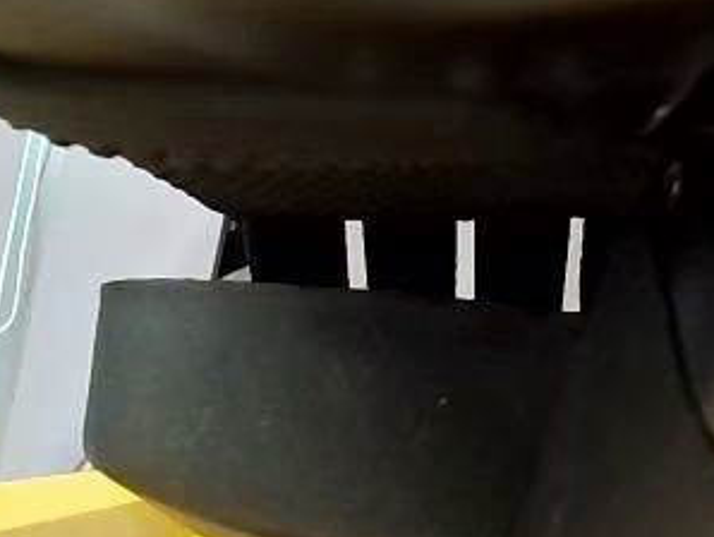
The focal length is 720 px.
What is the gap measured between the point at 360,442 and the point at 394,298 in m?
0.018

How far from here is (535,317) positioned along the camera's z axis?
77mm

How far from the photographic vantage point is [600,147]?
2.49 inches

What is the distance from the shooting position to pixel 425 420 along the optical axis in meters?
0.082

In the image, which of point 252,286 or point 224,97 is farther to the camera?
point 252,286

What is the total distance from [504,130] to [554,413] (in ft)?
0.100

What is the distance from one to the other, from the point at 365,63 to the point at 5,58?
30mm

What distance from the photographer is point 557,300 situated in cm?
9.1

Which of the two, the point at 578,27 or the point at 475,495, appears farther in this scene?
the point at 475,495

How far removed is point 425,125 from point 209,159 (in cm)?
2.4

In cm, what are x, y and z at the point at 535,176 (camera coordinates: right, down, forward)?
(1.7, -0.9, 6.8)

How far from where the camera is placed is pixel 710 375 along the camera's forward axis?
0.059 metres

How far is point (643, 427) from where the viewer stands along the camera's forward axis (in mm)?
64

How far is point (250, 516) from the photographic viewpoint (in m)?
0.090

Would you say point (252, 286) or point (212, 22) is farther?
point (252, 286)

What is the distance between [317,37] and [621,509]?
0.050 m

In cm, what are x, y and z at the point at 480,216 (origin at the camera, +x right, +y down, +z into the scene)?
(1.4, -0.6, 8.5)

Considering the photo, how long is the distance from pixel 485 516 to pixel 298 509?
2.3 cm

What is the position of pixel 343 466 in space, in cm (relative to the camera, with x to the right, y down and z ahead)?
(-0.2, 2.4, 8.6)

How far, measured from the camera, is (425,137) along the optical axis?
0.065 metres

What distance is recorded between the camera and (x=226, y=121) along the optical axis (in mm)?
67
